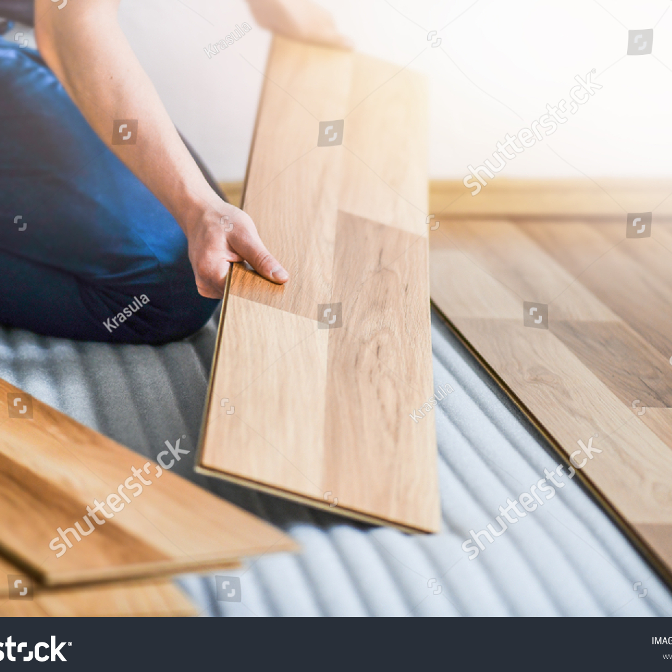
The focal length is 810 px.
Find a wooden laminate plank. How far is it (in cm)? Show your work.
Position in the image: (342, 264)
Opposite edges: (327, 508), (338, 53)
Size in the image = sqrt((338 - 327)^2 + (508 - 53)^2) = 455 px
True size: about 46.0 cm
Distance from the camera = focal length * true size / size in the image = 810 * 46.0 / 455 = 81.9 cm
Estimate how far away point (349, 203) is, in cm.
95.6
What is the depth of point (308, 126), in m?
1.013
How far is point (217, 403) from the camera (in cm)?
70.2
